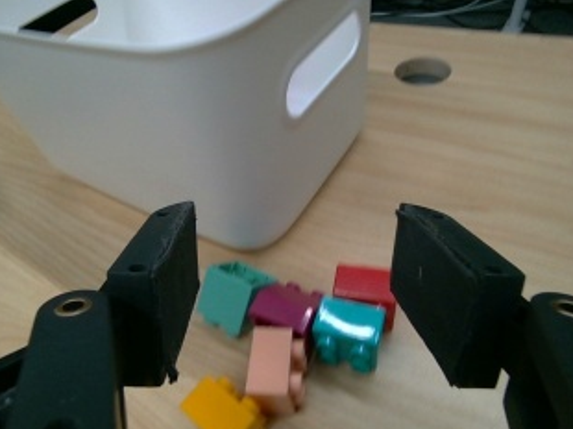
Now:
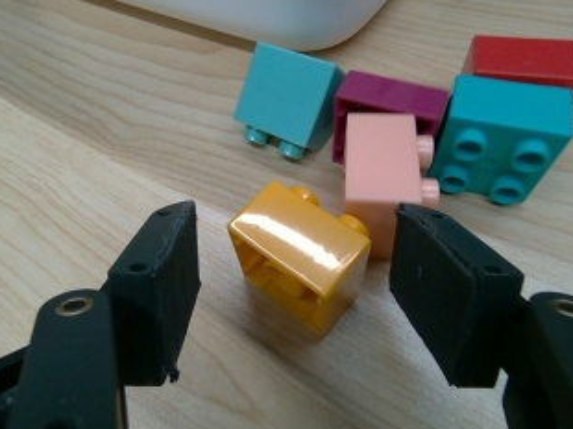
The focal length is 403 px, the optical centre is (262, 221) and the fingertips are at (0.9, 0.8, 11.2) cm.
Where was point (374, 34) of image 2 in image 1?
[299, 230]
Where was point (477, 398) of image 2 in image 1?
out of view
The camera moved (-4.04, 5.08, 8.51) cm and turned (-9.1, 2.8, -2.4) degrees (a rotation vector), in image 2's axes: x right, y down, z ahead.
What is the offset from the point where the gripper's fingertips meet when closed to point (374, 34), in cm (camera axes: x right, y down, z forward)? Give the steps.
Match in image 1: (299, 230)
Lens distortion: small
With the camera's turn undone = (299, 230) rotated by (9.1, -2.8, 2.4) degrees = (280, 167)
Shift in y = 167 - 34 = 133 px
Pixels from centre = 167 - 221 = -54 px
Depth = (focal length · move down - pixels from centre · move ahead) / shift = (403 · 5.08 - (-54) · 8.51) / 133 = (2047.24 - (-459.54)) / 133 = 2506.78 / 133 = 18.8 cm
Right of the camera = (x - centre x) · depth / focal length = (374 - 262) · 18.8 / 403 = 5.2 cm
Down from the camera = (y - centre y) · depth / focal length = (34 - 221) · 18.8 / 403 = -8.7 cm
Offset = (right, down, depth) - fingertips = (5.2, -8.7, 18.8) - (0.9, 0.8, 11.2) = (4.3, -9.5, 7.6) cm
Would the fingertips close on that exact spot? no
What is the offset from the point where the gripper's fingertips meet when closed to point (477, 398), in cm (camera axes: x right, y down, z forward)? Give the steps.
Match in image 1: out of view, so can't triangulate
Estimated depth ≈ 10.3 cm
Right of the camera = (x - centre x) · depth / focal length = (477 - 262) · 10.3 / 403 = 5.5 cm
Down from the camera = (y - centre y) · depth / focal length = (398 - 221) · 10.3 / 403 = 4.5 cm
Offset = (right, down, depth) - fingertips = (5.5, 4.5, 10.3) - (0.9, 0.8, 11.2) = (4.6, 3.7, -0.9) cm
Would the fingertips close on that exact spot? no
